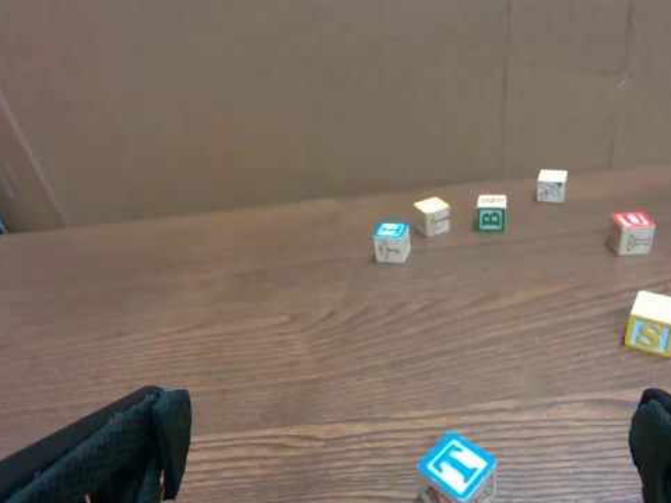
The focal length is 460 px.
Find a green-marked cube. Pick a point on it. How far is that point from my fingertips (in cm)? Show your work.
Where the fingertips would meet: at (387, 413), depth ≈ 9.5 cm
Green-marked cube: at (491, 201), depth ≈ 49.4 cm
Forward = object depth − fingertip depth = 49.4 − 9.5 = 39.9 cm
Right of the fingertips ≈ 10.9 cm
Down from the fingertips ≈ -8.9 cm
Straight-line distance = √(forward² + right² + down²) = √(39.9² + 10.9² + (-8.9)²) = 42.3 cm
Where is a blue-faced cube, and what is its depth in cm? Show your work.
Position in the image: (456, 468)
Opposite edges: (418, 467), (495, 467)
Size in pixels = 495 − 418 = 77 px
True size ≈ 3.9 cm
Depth = focal length × true size / size in pixels = 460 × 3.9 / 77 = 23.3 cm
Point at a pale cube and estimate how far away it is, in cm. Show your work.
Position in the image: (656, 316)
Opposite edges: (647, 350), (661, 295)
Size in pixels = √((661 − 647)² + (350 − 295)²) = 57 px
True size ≈ 4.1 cm
Depth = focal length × true size / size in pixels = 460 × 4.1 / 57 = 33.1 cm
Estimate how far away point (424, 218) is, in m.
0.496
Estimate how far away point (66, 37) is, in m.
0.557
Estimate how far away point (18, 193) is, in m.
0.679
